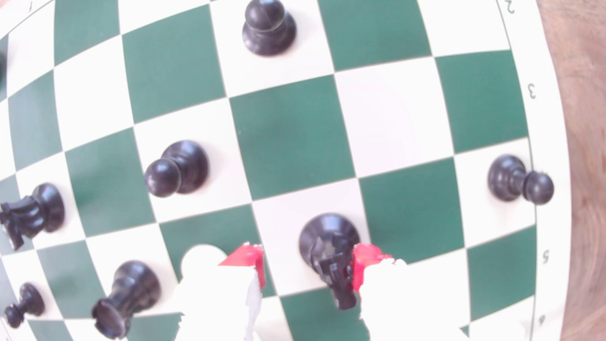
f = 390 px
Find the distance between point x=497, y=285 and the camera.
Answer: 0.148 metres
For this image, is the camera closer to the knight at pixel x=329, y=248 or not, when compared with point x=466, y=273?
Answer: yes
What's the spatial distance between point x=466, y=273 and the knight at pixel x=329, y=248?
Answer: 0.063 metres
